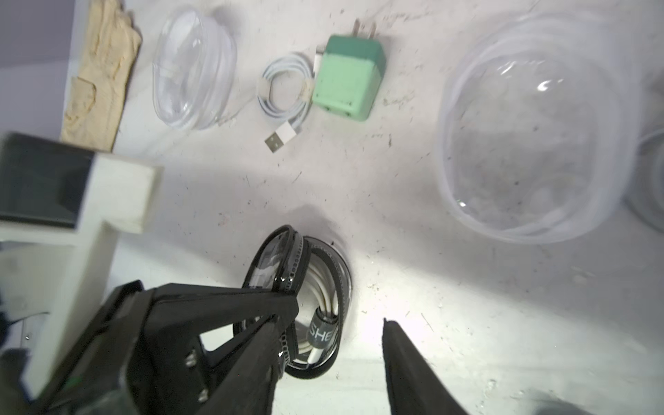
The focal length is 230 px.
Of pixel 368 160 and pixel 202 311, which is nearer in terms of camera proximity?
pixel 202 311

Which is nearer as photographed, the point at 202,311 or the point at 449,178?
the point at 202,311

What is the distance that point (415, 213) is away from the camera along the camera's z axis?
165 millimetres

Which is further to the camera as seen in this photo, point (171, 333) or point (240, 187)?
point (240, 187)

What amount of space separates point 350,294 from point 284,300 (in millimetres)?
55

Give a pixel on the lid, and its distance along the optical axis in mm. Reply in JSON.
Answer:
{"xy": [275, 251], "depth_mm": 172}

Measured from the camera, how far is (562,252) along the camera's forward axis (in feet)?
0.436

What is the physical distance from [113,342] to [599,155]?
0.835 ft

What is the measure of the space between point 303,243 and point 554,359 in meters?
0.161

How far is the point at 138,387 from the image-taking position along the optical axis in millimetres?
89

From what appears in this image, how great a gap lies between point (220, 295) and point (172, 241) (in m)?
0.180

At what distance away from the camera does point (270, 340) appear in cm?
8.6

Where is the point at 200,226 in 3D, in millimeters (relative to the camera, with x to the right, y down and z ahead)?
(-138, 24, 253)

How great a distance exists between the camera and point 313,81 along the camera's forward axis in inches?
7.65

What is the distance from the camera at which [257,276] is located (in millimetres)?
175

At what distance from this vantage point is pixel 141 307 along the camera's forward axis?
0.120 m

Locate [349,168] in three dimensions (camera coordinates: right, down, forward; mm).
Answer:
(17, -25, 186)

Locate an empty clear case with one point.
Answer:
(194, 68)

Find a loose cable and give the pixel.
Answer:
(284,89)

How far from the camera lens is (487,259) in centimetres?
14.7
